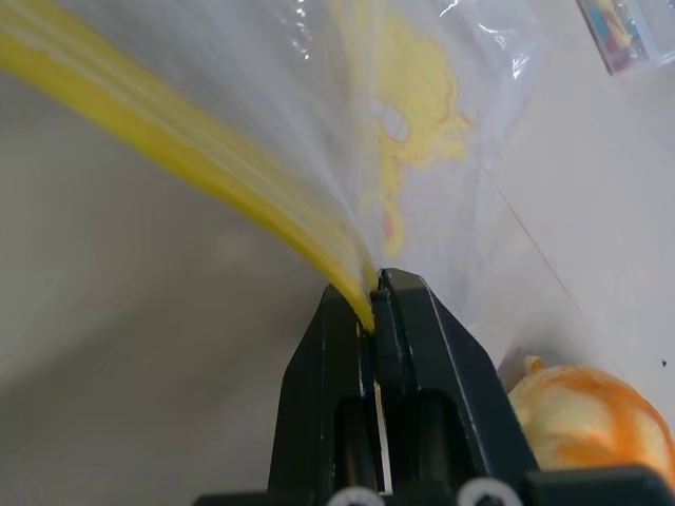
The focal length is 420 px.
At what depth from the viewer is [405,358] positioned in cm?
6.5

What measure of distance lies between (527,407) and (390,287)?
0.08 m

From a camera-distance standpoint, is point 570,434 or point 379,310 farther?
point 570,434

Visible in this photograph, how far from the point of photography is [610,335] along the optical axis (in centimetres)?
18.3

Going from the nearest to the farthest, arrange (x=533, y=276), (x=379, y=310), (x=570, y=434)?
(x=379, y=310) < (x=570, y=434) < (x=533, y=276)

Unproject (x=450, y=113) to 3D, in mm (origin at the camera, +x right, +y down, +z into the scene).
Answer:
(41, -48, 144)

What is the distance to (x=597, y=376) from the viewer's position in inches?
5.30

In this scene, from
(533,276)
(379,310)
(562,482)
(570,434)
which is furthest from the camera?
(533,276)

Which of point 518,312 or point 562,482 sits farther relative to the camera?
point 518,312

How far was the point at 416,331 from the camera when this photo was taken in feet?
0.22

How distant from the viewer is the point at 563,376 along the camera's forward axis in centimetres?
13.4

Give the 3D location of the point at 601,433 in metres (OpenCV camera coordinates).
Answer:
(0.076, 0.052, 0.117)

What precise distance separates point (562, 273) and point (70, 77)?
0.570 ft

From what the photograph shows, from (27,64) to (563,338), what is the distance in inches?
7.20

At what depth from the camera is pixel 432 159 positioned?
137 mm

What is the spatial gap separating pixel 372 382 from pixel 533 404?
0.282 feet

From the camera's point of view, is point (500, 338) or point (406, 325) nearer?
point (406, 325)

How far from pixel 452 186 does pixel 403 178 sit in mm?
22

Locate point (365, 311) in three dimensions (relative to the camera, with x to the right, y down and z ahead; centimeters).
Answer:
(0.6, 1.0, 7.2)

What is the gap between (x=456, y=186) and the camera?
14.0cm

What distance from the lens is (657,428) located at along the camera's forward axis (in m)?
0.12

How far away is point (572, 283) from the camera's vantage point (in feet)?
0.56

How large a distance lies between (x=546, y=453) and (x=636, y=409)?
0.03 metres
